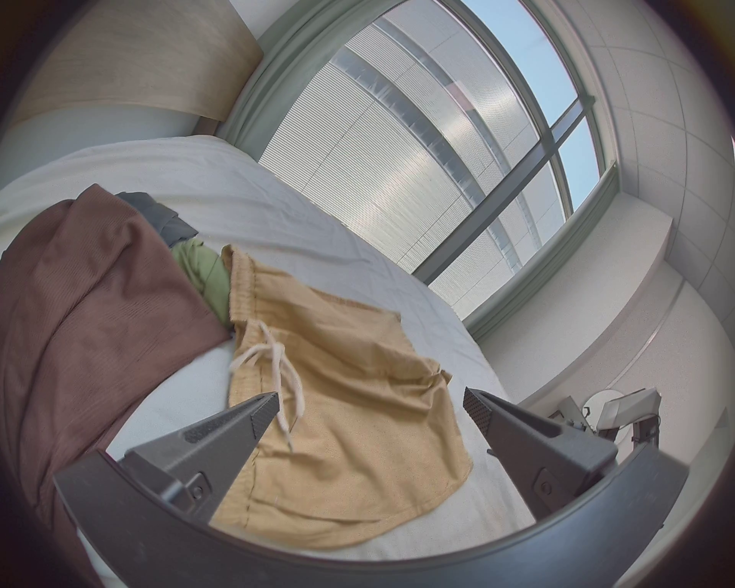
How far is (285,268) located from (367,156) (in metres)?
0.959

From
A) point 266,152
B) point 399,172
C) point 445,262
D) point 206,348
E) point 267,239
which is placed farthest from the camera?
point 445,262

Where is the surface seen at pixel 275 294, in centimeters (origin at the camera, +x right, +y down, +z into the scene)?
(-10.7, 0.0, 21.9)

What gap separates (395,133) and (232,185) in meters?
0.939

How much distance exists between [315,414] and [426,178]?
1.340 metres

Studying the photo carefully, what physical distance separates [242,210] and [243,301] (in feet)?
1.098

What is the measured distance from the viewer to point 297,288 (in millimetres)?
247

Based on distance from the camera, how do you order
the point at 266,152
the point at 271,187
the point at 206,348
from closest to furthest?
the point at 206,348 → the point at 271,187 → the point at 266,152

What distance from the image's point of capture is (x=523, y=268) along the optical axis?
1509 mm

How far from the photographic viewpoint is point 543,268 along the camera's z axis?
58.39 inches

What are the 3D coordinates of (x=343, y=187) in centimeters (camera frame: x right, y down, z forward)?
(-13.5, -62.0, 105.8)

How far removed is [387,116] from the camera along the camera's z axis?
2.821 ft

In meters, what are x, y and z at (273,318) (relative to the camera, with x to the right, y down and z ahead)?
(-0.109, 0.028, 0.217)

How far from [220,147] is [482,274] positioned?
195.2cm

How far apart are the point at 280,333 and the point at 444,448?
1.150 ft

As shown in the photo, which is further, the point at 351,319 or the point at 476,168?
the point at 476,168

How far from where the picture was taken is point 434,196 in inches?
47.38

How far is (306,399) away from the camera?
0.197m

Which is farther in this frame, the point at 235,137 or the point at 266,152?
the point at 266,152

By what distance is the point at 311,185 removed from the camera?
1.007 meters

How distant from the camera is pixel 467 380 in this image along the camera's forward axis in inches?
24.90

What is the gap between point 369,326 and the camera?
1.468 ft
